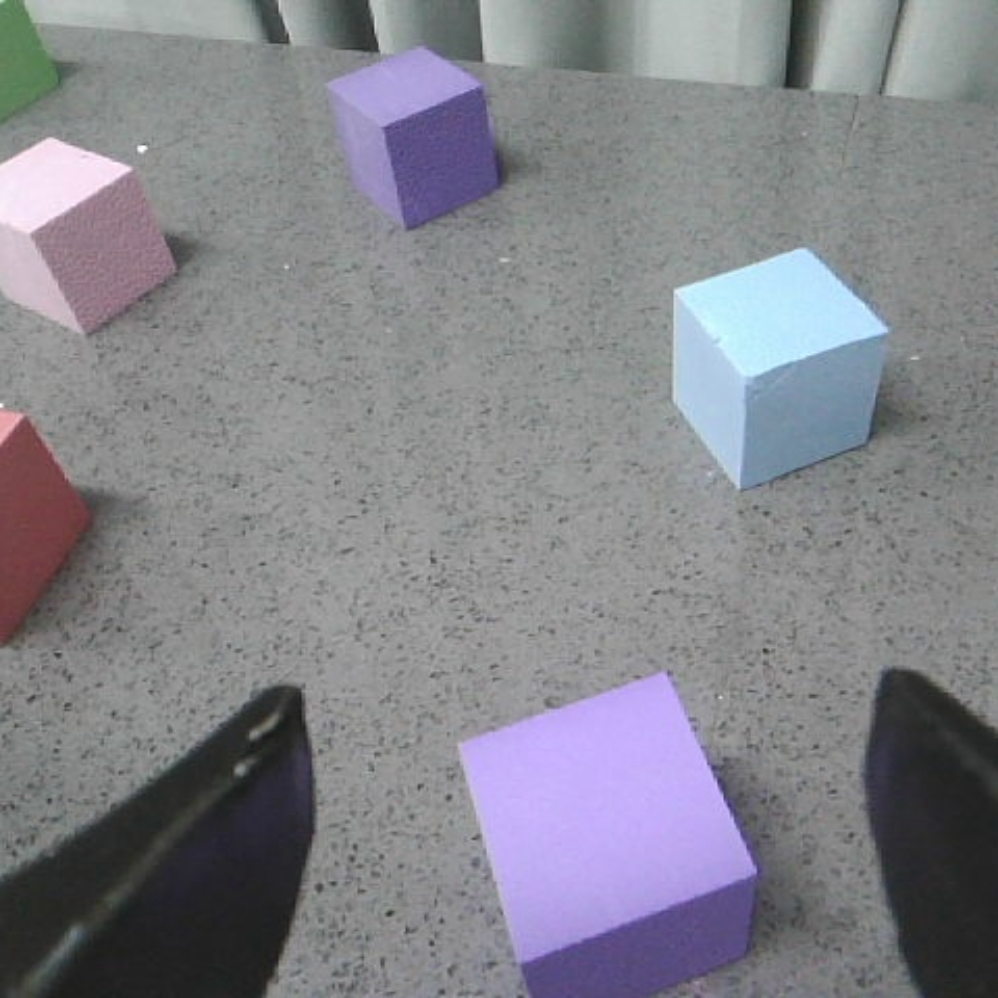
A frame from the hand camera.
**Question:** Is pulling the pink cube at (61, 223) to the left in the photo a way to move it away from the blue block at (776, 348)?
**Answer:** yes

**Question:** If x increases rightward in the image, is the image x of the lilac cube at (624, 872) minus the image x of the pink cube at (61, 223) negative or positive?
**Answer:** positive

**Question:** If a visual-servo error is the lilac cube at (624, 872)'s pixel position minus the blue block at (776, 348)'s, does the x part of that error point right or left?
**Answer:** left

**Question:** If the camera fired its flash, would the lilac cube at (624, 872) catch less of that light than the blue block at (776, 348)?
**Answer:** no

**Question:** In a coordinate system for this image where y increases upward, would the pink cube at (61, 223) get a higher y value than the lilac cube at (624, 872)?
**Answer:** yes

